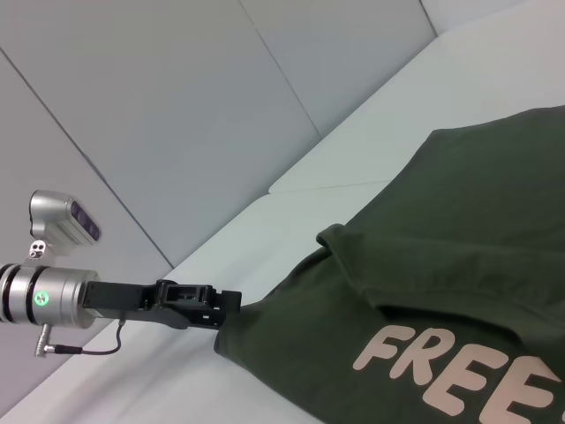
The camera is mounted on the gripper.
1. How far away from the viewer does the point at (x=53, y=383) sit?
Depth: 0.750 meters.
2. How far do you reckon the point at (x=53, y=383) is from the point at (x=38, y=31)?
0.503 meters or so.
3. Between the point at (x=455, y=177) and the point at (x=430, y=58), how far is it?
Best guess: 0.591 meters.
